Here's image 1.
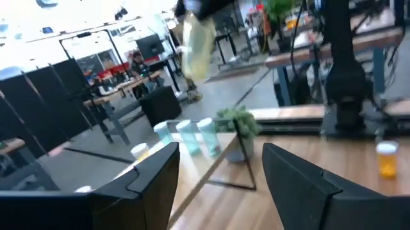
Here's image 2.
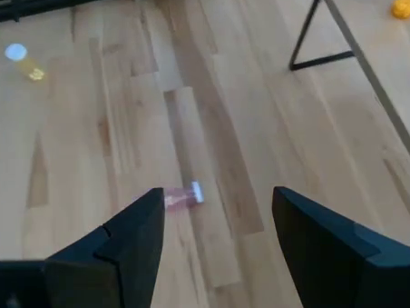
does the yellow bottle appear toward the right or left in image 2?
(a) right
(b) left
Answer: (b) left
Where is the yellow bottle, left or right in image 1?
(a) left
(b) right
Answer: (b) right
